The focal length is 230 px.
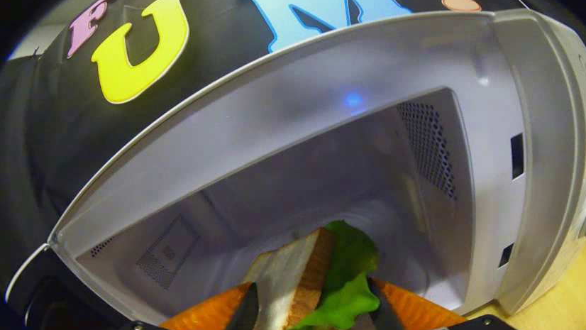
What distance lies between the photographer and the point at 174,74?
400 millimetres

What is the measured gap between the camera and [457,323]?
55 millimetres

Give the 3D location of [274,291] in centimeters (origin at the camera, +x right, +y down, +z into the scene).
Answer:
(-1.3, 8.5, 11.6)

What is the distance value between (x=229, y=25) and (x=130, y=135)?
350 mm

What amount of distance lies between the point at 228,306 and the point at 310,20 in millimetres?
504

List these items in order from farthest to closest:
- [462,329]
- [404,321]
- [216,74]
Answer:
[216,74], [404,321], [462,329]

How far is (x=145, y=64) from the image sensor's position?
0.381 metres

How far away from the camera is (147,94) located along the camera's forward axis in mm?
407

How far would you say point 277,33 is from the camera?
0.380m

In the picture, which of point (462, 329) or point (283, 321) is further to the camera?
point (283, 321)

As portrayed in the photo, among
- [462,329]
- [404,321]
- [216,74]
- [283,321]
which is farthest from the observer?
[216,74]

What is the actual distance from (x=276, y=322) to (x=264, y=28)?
0.500 metres

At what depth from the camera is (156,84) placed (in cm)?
40.2

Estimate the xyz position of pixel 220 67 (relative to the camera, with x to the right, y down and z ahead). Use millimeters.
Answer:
(-144, -221, 399)

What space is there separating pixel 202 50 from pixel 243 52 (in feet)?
0.302

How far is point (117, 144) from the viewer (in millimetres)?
433

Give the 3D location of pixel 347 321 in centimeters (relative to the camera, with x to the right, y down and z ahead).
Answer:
(2.8, 9.2, 8.9)

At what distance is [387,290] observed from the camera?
0.101 meters

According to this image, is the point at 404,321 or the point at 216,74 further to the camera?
the point at 216,74

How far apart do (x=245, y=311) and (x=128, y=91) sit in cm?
55.1

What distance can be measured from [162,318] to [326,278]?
172 millimetres

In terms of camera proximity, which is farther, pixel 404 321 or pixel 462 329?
pixel 404 321

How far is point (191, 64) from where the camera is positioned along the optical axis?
1.303ft
